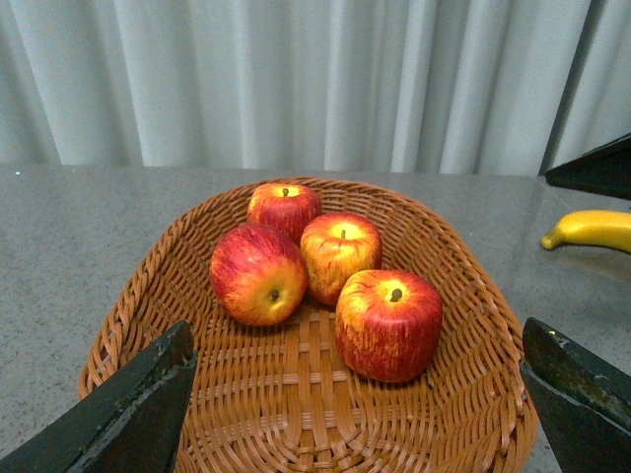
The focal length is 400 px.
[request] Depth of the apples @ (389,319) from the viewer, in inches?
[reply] 9.1 inches
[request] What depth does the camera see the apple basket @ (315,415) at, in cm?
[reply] 24.0 centimeters
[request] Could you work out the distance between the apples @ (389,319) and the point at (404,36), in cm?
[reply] 47.5 centimeters
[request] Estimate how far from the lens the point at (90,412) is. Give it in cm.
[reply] 6.8 centimeters
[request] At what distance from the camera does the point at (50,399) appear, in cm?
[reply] 25.8 centimeters
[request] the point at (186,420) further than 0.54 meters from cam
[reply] No
